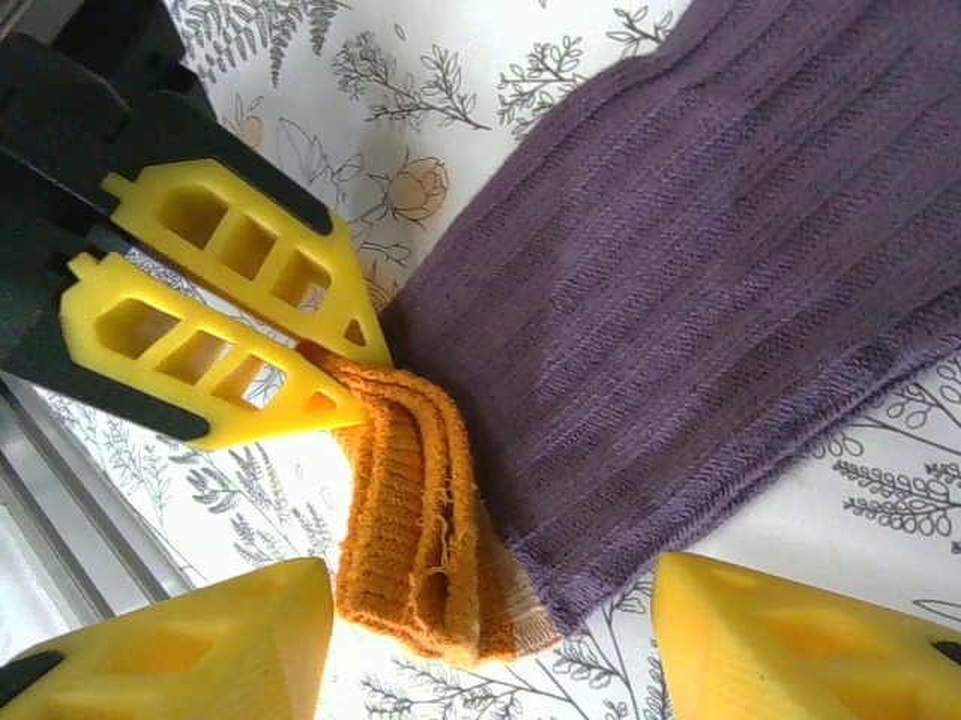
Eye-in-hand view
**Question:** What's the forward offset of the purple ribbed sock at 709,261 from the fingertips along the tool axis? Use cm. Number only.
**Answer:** 3.8

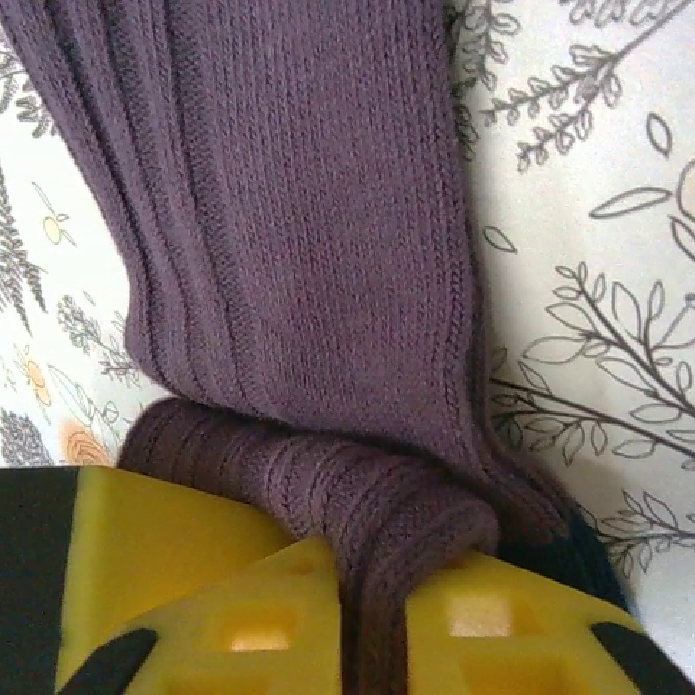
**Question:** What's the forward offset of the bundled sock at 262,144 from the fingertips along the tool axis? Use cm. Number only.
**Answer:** 2.5

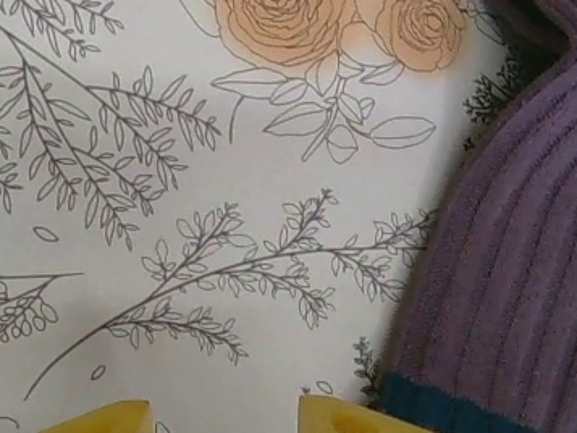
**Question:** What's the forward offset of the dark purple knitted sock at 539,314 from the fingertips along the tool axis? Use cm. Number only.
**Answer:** 7.0

